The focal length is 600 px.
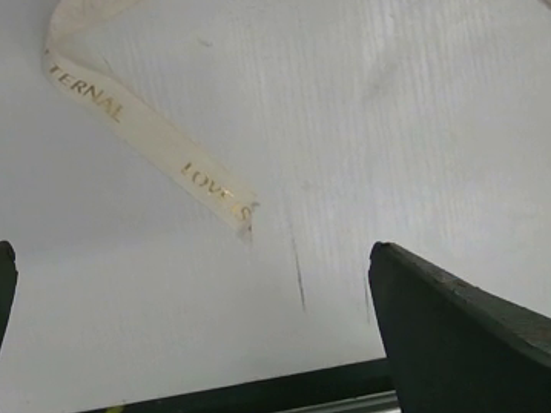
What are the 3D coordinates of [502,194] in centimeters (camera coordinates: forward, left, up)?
(40.4, -14.0, 0.8)

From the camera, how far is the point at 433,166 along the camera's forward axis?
0.39 metres

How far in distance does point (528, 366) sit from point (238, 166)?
0.29 meters

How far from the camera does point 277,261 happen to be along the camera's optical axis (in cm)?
38.9

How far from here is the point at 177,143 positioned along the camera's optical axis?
0.36 meters

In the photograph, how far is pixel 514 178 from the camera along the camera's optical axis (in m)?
0.40

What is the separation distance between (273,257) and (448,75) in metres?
0.15

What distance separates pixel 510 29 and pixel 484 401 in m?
0.33

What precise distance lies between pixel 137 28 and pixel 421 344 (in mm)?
271

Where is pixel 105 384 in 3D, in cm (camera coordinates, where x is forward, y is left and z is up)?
(38.9, 10.7, -11.3)

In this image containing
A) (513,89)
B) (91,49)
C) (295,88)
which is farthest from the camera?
(513,89)

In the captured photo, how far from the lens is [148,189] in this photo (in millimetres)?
363

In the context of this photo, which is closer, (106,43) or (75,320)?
(106,43)

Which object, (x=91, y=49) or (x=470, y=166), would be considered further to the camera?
(x=470, y=166)

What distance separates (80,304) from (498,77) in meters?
0.28

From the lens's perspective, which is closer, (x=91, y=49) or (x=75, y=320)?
(x=91, y=49)

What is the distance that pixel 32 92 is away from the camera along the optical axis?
1.109ft

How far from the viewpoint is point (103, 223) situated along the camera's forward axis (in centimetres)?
36.4

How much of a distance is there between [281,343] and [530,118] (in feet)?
0.67

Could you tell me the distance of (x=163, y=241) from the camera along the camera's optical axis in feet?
1.22

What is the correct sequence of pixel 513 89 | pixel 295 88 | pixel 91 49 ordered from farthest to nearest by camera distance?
pixel 513 89
pixel 295 88
pixel 91 49

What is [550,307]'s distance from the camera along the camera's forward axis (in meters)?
0.43

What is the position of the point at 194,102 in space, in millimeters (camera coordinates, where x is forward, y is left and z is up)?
(356, 46, 60)
